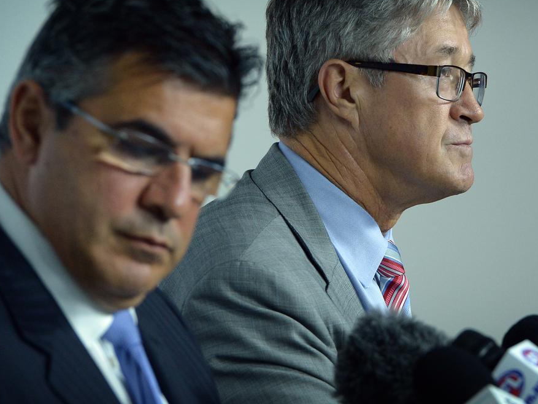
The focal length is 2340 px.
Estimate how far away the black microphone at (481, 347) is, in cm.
213.4
